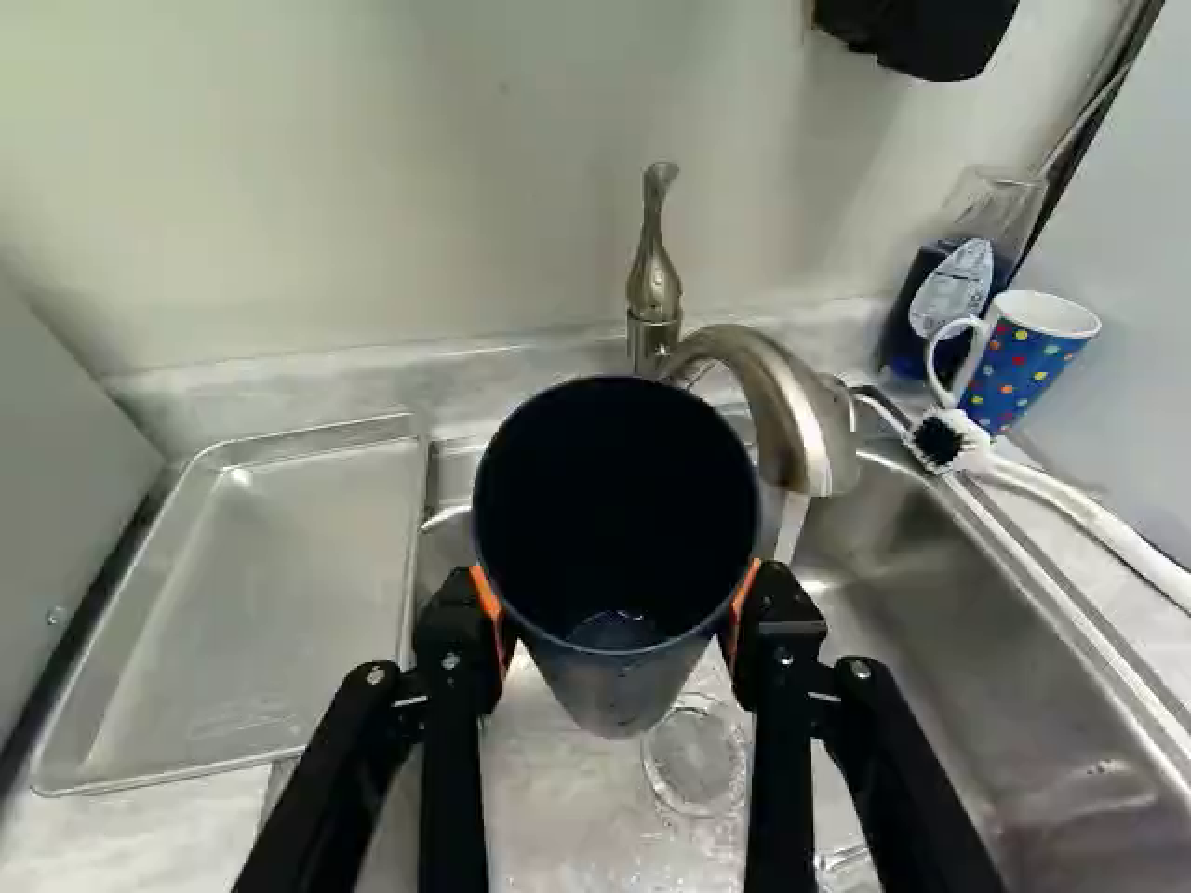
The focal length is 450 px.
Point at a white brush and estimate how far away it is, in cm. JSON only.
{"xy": [944, 441], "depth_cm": 44.2}
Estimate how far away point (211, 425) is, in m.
0.46
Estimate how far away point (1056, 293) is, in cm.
44.1
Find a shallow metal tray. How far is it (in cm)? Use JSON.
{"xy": [267, 581], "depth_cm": 37.7}
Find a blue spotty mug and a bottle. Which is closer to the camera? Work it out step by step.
Blue spotty mug: pixel (1031, 333), depth ≈ 39.6 cm
Bottle: pixel (961, 268), depth ≈ 44.4 cm
Compare the depths: 39.6 < 44.4
Closer: blue spotty mug
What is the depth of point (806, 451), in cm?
22.9
